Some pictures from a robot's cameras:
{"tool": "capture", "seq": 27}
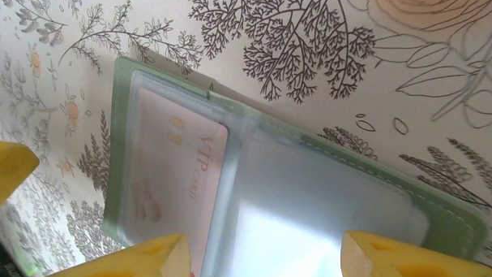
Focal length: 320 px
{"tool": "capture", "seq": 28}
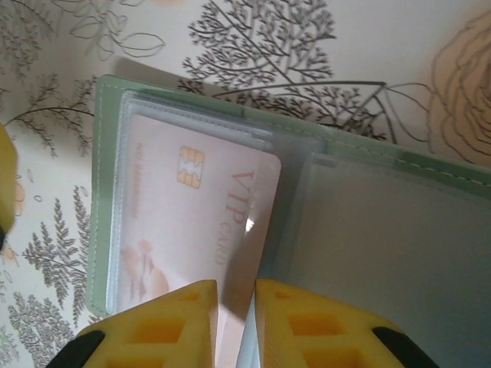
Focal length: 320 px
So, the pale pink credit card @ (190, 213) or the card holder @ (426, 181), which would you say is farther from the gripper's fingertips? card holder
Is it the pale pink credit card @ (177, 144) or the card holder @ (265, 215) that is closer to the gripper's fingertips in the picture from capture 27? card holder
